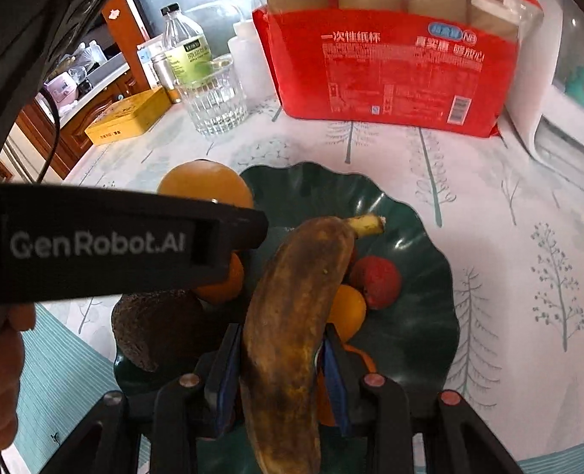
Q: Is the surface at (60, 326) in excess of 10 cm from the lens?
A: Yes
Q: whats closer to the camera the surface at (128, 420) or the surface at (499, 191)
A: surface at (128, 420)
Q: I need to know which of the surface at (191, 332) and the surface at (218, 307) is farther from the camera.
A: surface at (218, 307)
